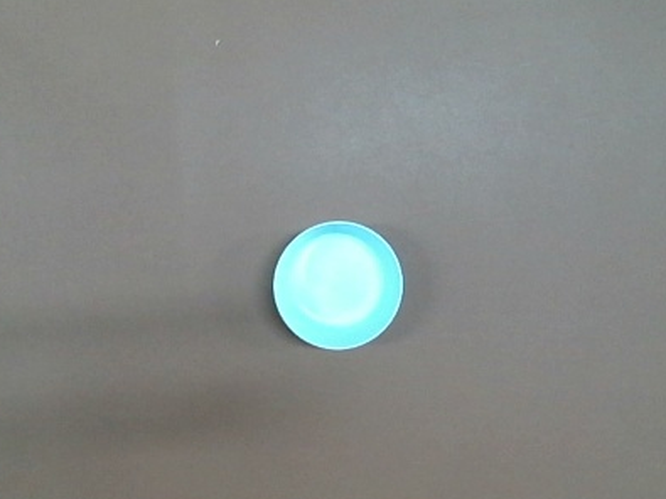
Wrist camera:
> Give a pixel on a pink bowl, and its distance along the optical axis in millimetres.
Not in view
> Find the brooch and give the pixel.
Not found
> What's the camera's distance to the point at column 112, row 110? A rough figure will do.
622 mm
